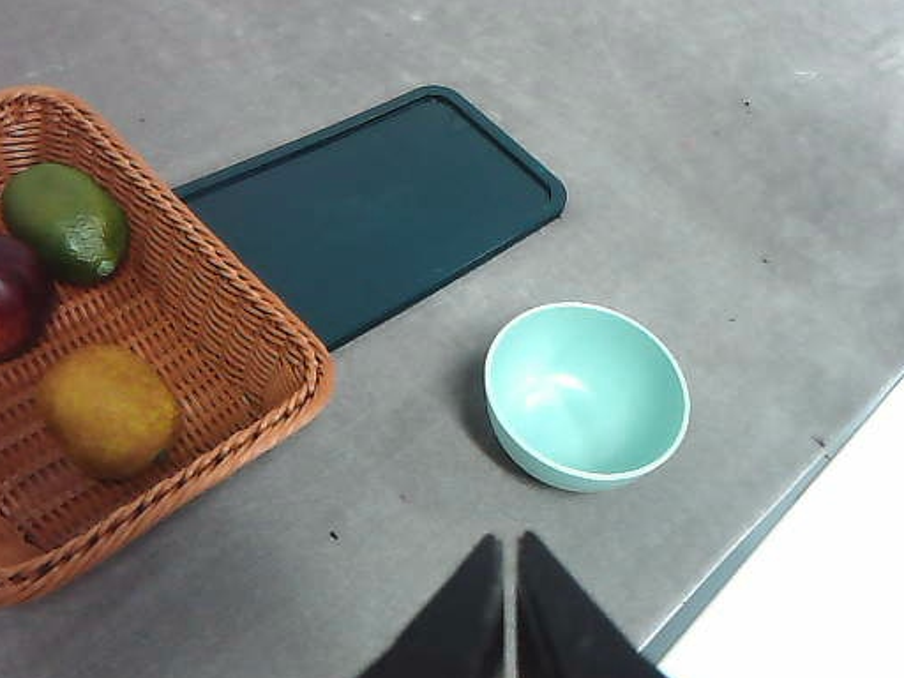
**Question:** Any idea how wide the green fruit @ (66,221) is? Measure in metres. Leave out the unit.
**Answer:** 0.050

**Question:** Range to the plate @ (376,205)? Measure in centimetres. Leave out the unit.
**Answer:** 57.3

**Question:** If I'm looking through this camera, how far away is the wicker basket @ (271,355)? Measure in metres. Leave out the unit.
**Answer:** 0.436

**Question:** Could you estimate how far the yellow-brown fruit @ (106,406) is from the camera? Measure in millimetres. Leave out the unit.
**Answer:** 391

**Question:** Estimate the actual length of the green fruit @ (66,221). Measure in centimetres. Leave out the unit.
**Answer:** 7.5

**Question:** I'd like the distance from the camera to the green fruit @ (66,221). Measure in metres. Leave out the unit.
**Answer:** 0.442

